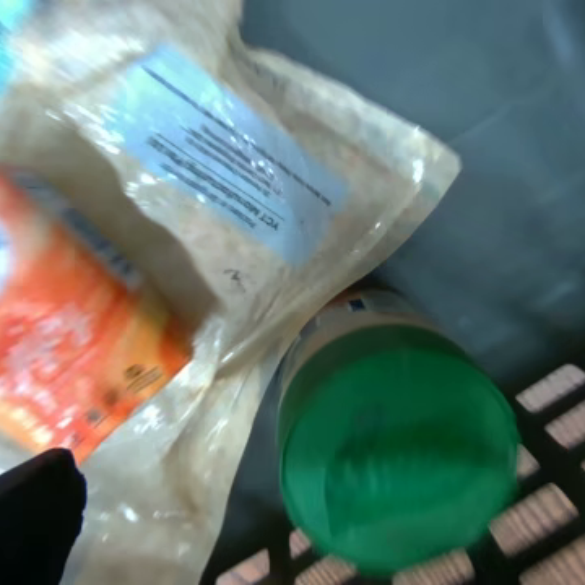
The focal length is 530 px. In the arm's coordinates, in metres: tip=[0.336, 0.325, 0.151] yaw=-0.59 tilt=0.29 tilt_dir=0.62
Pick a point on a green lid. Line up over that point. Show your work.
Green lid: at (397, 431)
Spot straight below the gripper: (316, 394)
Gap right in the picture ≈ 0.020 m
Gap up in the picture ≈ -0.008 m
Picture right, in the arm's axes = (cos(yaw), sin(yaw)) = (cos(-0.59), sin(-0.59)) = (0.831, -0.556)
Picture up, in the arm's axes = (-sin(yaw), cos(yaw)) = (0.556, 0.831)
Move = gap right × picture right + gap up × picture up = 0.020 × (0.831, -0.556) + (-0.008) × (0.556, 0.831) = (0.012, -0.018) m
Target = tip + move = (0.336, 0.325) + (0.012, -0.018) = (0.348, 0.307) m
Distance to move = √(0.012² + (-0.018)²) = 0.022 m
Lined up already (within 0.02 m)? 0.022 ≥ 0.02, so no
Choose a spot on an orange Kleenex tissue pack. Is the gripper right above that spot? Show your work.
Orange Kleenex tissue pack: at (4, 298)
Spot straight below the gripper: (316, 394)
Gap right in the picture ≈ -0.085 m
Gap up in the picture ≈ 0.021 m
Picture right, in the arm's axes = (cos(yaw), sin(yaw)) = (cos(-0.59), sin(-0.59)) = (0.831, -0.556)
Picture up, in the arm's axes = (-sin(yaw), cos(yaw)) = (0.556, 0.831)
Move = gap right × picture right + gap up × picture up = -0.085 × (0.831, -0.556) + 0.021 × (0.556, 0.831) = (-0.059, 0.065) m
Target = tip + move = (0.336, 0.325) + (-0.059, 0.065) = (0.277, 0.390) m
Distance to move = √((-0.059)² + 0.065²) = 0.088 m
Lined up (within 0.02 m)? 0.088 ≥ 0.02, so no
